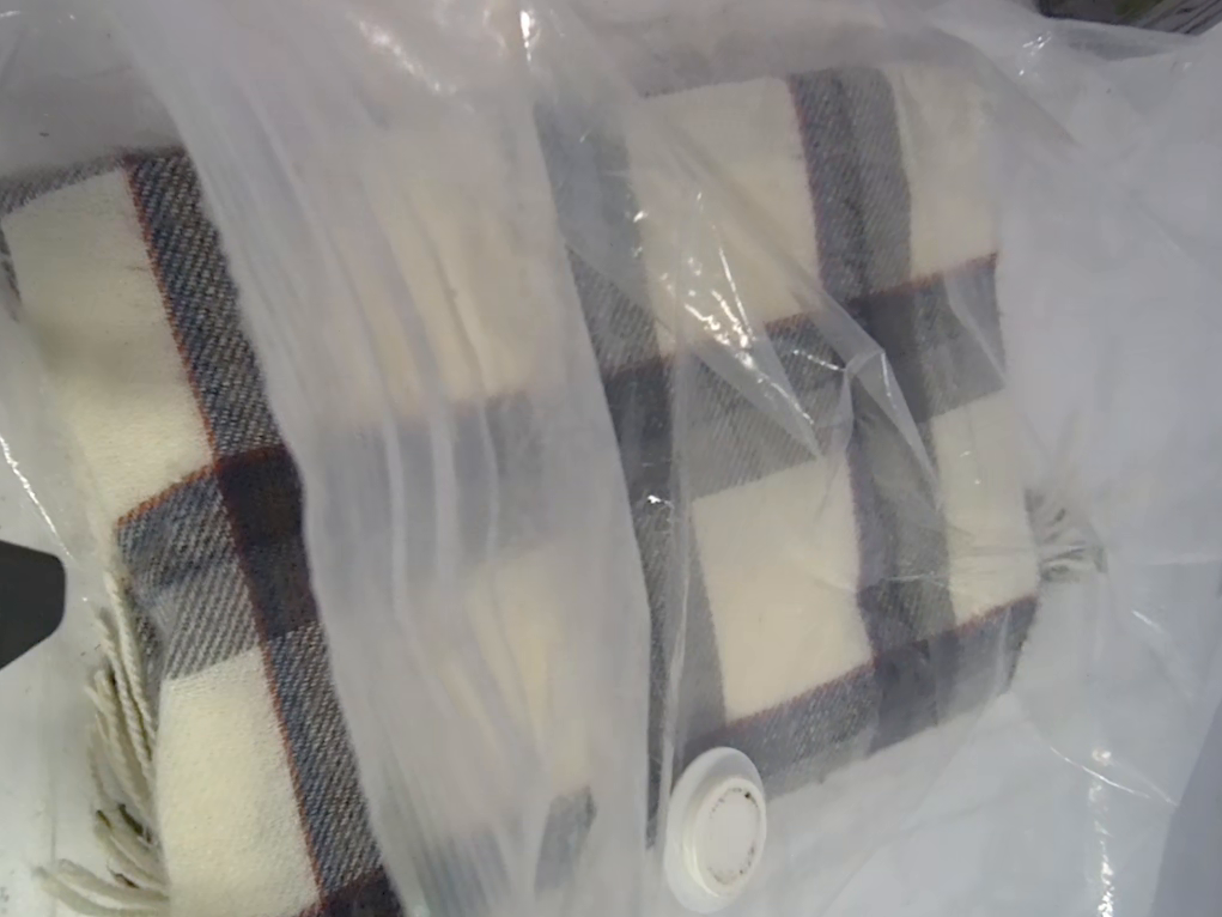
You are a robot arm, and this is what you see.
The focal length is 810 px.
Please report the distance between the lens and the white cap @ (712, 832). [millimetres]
325 mm

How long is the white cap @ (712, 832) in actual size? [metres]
0.069 m

